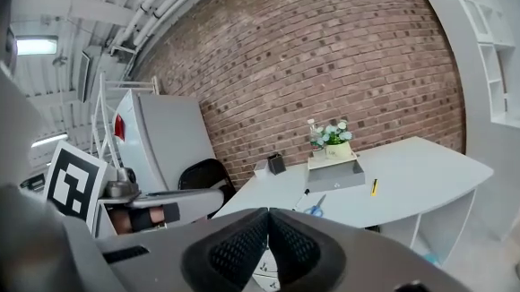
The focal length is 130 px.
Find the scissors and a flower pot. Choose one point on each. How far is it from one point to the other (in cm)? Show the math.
Scissors: at (316, 210), depth ≈ 43.2 cm
Flower pot: at (334, 151), depth ≈ 63.0 cm
Offset in the image plane ≈ 24.8 cm
Depth offset = 63.0 − 43.2 = 19.8 cm
Total distance = √(offset in the image plane² + depth offset²) = √(24.8² + 19.8²) = 31.7 cm
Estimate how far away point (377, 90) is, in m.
0.710
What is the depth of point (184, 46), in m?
1.042
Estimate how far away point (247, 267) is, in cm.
7.6
